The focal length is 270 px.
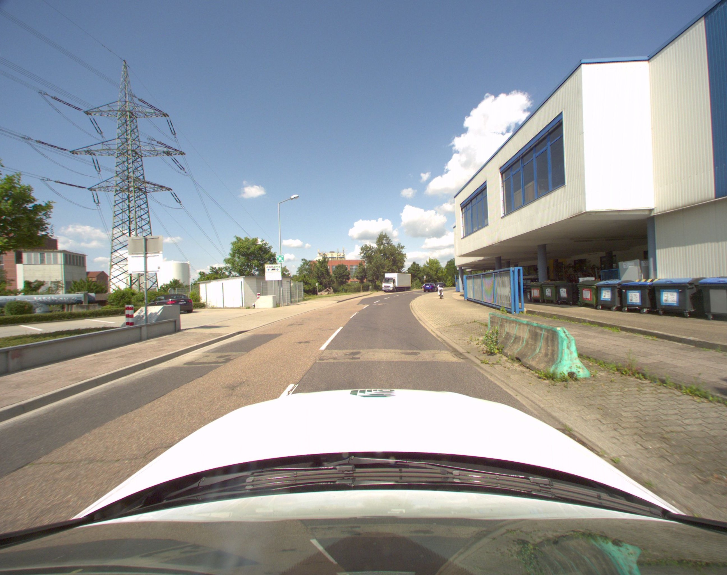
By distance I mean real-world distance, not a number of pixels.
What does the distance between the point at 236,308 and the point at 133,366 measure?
16.5 metres

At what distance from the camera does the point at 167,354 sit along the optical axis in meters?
6.54

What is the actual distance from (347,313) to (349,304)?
24.9ft

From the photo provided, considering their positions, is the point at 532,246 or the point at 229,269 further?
the point at 229,269

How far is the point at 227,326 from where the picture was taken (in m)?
11.5

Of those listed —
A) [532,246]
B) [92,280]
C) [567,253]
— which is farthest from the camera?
[92,280]

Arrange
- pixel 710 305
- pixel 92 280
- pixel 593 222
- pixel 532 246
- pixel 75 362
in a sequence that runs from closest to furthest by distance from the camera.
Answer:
pixel 75 362, pixel 710 305, pixel 593 222, pixel 532 246, pixel 92 280

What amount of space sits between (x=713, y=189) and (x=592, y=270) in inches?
1072

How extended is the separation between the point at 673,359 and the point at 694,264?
9.70 metres

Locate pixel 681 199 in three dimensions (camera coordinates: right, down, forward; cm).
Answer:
(1210, -330, 1052)

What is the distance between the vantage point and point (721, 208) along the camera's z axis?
379 inches

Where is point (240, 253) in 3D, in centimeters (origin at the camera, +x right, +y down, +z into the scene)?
(-2159, -545, 4575)

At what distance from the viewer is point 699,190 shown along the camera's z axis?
32.5ft

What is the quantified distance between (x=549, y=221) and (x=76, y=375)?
58.8 feet

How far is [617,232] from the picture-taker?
1770 centimetres

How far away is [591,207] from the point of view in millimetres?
11485

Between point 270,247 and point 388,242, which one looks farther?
point 388,242

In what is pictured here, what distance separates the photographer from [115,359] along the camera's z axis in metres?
6.14

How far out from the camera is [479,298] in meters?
18.4

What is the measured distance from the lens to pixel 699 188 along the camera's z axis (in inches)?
391

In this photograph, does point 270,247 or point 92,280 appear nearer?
point 270,247

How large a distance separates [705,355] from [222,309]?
1006 inches

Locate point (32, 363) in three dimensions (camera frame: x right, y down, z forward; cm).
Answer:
(-682, 155, 552)
